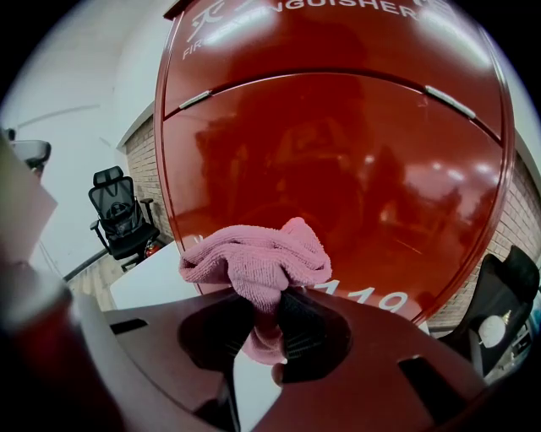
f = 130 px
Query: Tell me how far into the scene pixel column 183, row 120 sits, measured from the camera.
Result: About 7.8 cm.
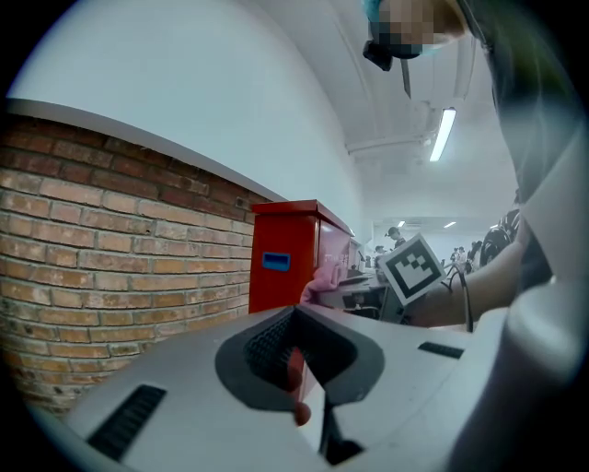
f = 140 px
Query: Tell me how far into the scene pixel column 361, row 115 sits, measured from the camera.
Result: About 153.8 cm.
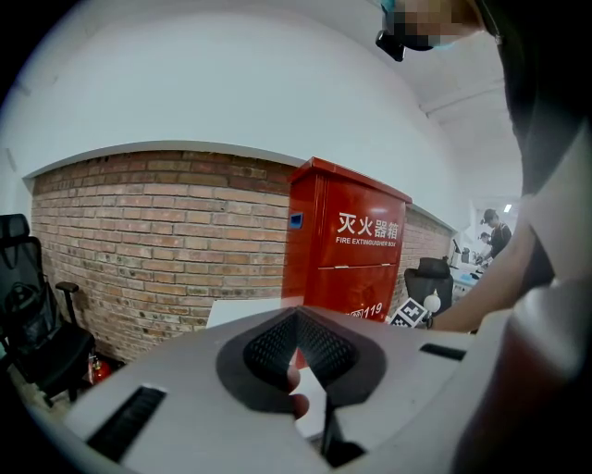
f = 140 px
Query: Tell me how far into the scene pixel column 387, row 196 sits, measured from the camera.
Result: About 33.4 cm.
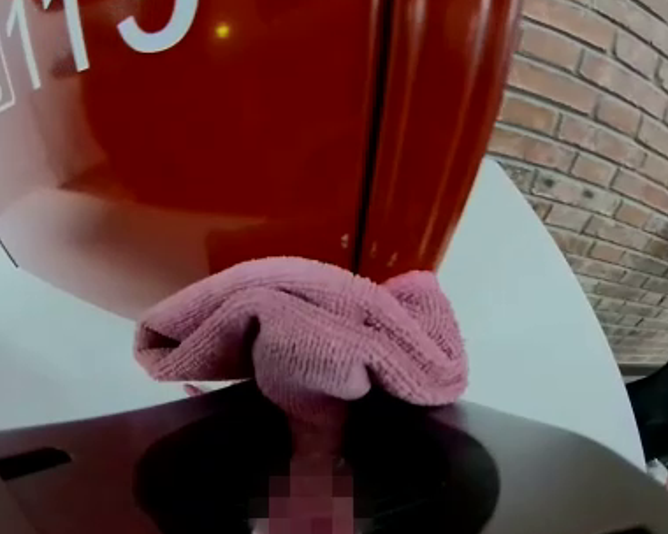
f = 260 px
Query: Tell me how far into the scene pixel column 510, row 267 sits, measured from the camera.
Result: About 23.2 cm.
